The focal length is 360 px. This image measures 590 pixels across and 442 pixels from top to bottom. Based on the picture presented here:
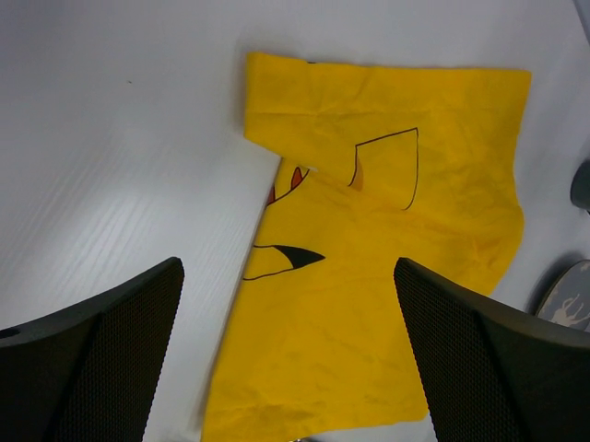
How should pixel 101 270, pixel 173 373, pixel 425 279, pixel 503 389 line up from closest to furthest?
pixel 503 389
pixel 425 279
pixel 101 270
pixel 173 373

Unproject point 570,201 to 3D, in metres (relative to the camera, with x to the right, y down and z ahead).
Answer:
(0.458, -0.036, 0.597)

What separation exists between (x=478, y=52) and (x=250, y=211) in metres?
0.319

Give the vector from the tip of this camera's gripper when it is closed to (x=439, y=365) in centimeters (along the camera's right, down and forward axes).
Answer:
(4.7, 2.5, -4.0)

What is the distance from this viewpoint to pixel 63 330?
77mm

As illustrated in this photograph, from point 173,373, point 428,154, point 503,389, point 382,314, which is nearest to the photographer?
point 503,389

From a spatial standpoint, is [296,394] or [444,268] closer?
[296,394]

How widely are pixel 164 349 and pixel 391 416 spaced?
1.604 ft

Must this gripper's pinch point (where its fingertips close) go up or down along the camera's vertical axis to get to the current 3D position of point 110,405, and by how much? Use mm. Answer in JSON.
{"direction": "down", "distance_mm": 29}

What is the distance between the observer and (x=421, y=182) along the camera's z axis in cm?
38.8

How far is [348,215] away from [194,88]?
0.619 feet

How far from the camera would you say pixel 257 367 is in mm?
375

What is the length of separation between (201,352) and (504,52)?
0.478 meters

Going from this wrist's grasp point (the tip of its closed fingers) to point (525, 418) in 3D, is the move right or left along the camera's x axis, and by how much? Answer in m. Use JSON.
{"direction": "right", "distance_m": 0.049}

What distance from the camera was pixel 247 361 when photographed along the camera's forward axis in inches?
14.44

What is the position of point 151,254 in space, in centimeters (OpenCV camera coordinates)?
(-11.8, 2.6, 29.6)

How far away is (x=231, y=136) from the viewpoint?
301mm

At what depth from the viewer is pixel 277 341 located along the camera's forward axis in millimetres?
378

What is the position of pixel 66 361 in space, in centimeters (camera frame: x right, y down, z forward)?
(-4.8, 2.9, 7.5)

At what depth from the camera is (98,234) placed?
0.894 feet

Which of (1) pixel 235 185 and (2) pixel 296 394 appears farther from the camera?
(2) pixel 296 394

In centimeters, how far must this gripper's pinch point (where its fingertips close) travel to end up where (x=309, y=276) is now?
22.8

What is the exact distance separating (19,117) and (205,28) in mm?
140

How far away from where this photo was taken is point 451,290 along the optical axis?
107 mm

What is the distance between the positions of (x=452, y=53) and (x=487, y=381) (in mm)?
397

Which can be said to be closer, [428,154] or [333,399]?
[428,154]

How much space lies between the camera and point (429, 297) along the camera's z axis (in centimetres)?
11.7
